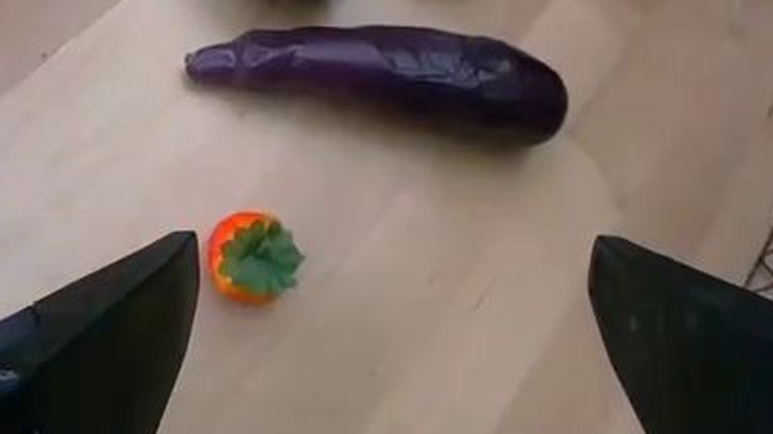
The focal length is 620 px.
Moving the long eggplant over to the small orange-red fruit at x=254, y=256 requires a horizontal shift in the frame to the left.
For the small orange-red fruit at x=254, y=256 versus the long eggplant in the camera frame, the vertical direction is down.
